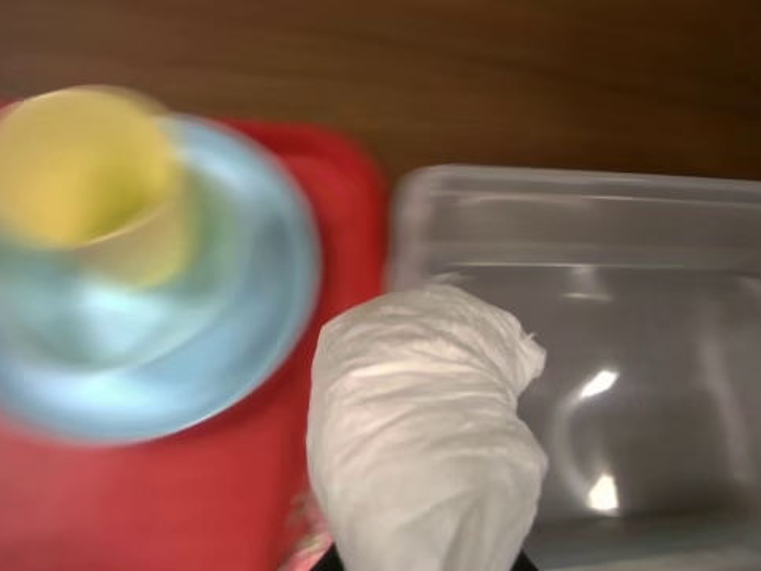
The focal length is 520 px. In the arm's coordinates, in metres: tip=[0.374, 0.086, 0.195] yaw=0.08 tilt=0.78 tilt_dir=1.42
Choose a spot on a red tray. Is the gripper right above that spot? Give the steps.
Red tray: at (170, 505)
Going straight down, the gripper lands at: (345, 460)
Gap right in the image: about -0.088 m
Gap up in the image: about -0.022 m
Image right, in the arm's axes = (cos(yaw), sin(yaw)) = (cos(0.08), sin(0.08)) = (0.997, 0.080)
Image up, in the arm's axes = (-sin(yaw), cos(yaw)) = (-0.080, 0.997)
Move = gap right * image right + gap up * image up = -0.088 * (0.997, 0.080) + (-0.022) * (-0.080, 0.997) = (-0.086, -0.029) m
Target = tip + move = (0.374, 0.086) + (-0.086, -0.029) = (0.288, 0.057) m
Distance to move = sqrt((-0.086)^2 + (-0.029)^2) = 0.091 m
Lined up (within 0.02 m)? 0.091 >= 0.02, so no
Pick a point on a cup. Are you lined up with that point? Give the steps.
Cup: at (72, 173)
Going straight down, the gripper lands at: (345, 460)
Gap right in the image: about -0.126 m
Gap up in the image: about 0.113 m
Image right, in the arm's axes = (cos(yaw), sin(yaw)) = (cos(0.08), sin(0.08)) = (0.997, 0.080)
Image up, in the arm's axes = (-sin(yaw), cos(yaw)) = (-0.080, 0.997)
Move = gap right * image right + gap up * image up = -0.126 * (0.997, 0.080) + 0.113 * (-0.080, 0.997) = (-0.135, 0.103) m
Target = tip + move = (0.374, 0.086) + (-0.135, 0.103) = (0.239, 0.189) m
Distance to move = sqrt((-0.135)^2 + 0.103^2) = 0.170 m
Lined up (within 0.02 m)? 0.170 >= 0.02, so no
